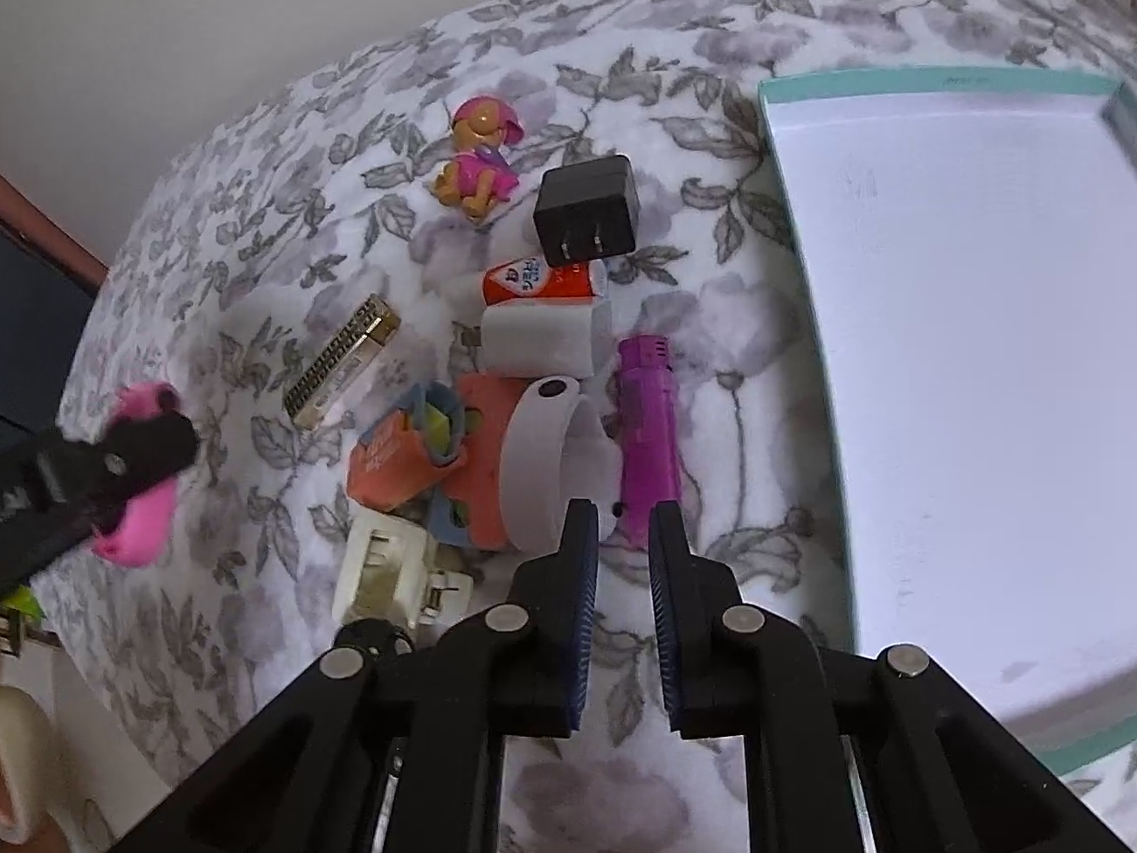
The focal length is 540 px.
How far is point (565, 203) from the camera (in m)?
0.199
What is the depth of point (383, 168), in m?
0.321
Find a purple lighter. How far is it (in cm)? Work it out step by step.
Position in the image: (648, 383)
Endpoints: (619, 440), (675, 441)
Size in pixels = √((675 - 619)² + (441 - 440)²) = 56 px
True size ≈ 2.0 cm
Distance = focal length × true size / size in pixels = 540 × 2.0 / 56 = 19.3 cm
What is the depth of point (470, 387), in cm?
20.8
